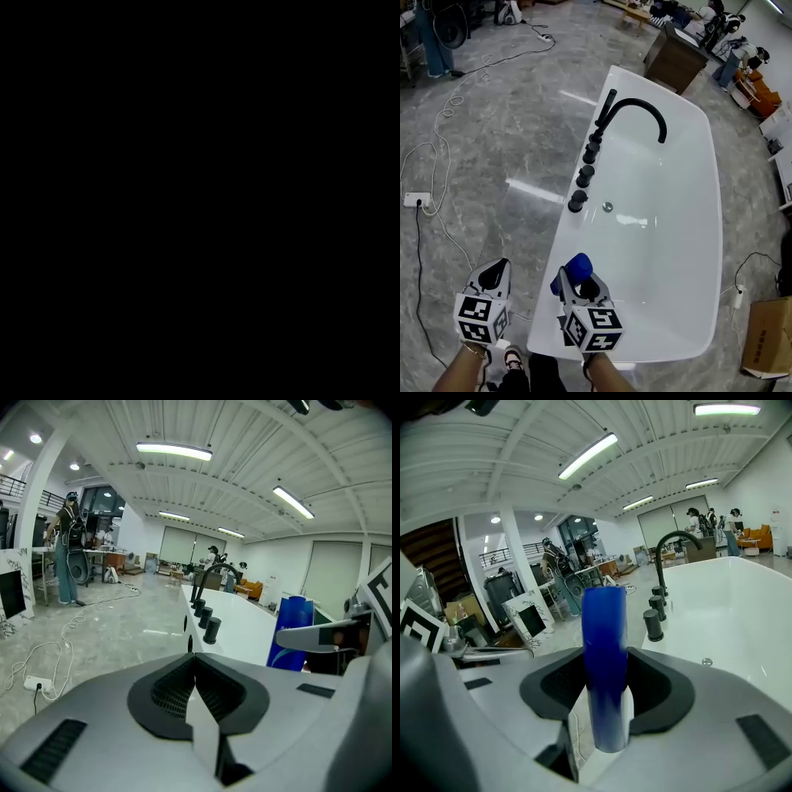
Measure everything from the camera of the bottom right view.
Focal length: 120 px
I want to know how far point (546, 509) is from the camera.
about 264.5 centimetres
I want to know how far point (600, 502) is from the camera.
about 350.4 centimetres
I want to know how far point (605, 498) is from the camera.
about 335.1 centimetres
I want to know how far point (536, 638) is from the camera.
about 167.8 centimetres
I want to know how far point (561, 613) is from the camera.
about 283.7 centimetres
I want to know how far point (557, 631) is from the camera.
about 192.9 centimetres
